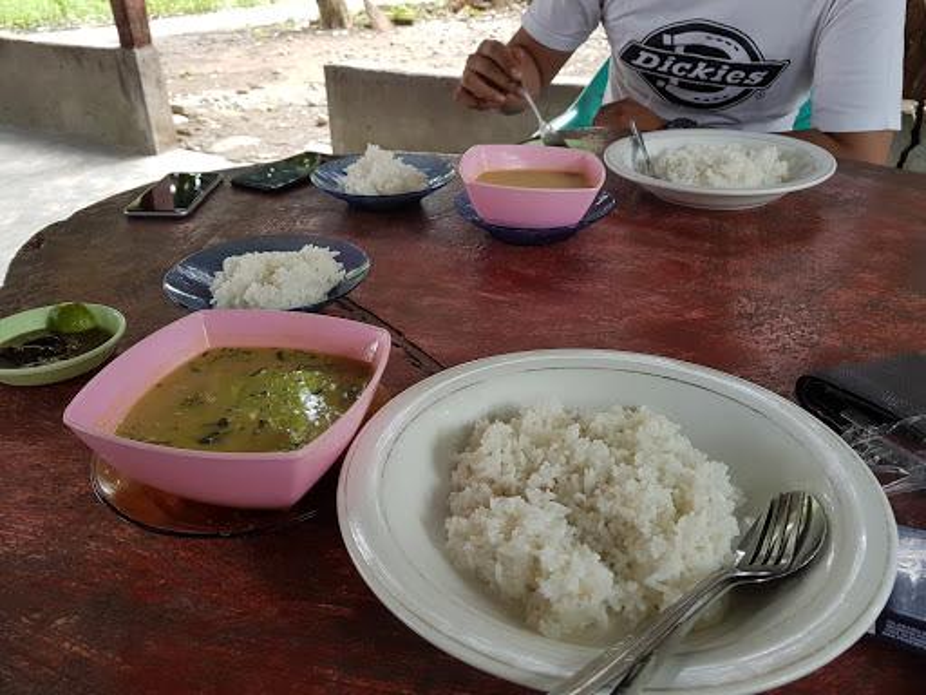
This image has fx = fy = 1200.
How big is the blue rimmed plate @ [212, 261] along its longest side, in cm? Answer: 16.3
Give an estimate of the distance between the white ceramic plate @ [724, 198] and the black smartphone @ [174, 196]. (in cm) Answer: 53.3
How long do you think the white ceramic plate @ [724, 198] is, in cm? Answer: 22.4
